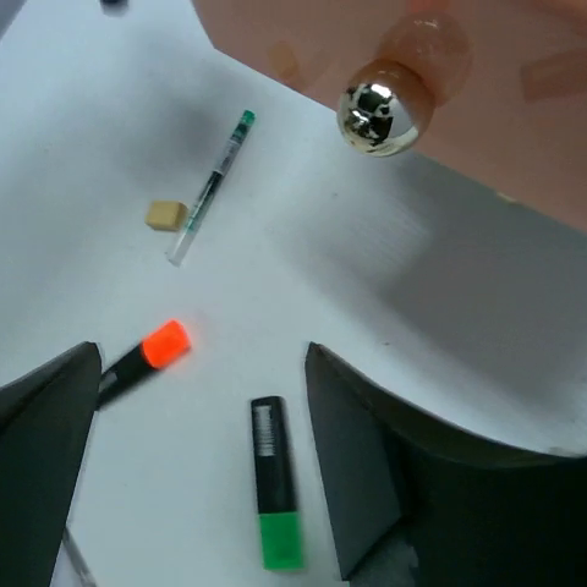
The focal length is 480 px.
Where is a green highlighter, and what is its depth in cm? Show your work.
Pixel: (278, 510)
Edges: (256, 486), (294, 482)
Size in the image = √((294 - 256)² + (486 - 482)²) = 38 px
Actual size ≈ 2.4 cm
Depth = focal length · actual size / size in the image = 480 · 2.4 / 38 = 30.3 cm
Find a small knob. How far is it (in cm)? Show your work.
Pixel: (387, 104)
Edges: (348, 86), (421, 134)
Size in the image = √((421 - 348)² + (134 - 86)²) = 87 px
Actual size ≈ 2.1 cm
Depth = focal length · actual size / size in the image = 480 · 2.1 / 87 = 11.6 cm
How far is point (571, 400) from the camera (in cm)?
24.9
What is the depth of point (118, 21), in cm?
53.8
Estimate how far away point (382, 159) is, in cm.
33.7
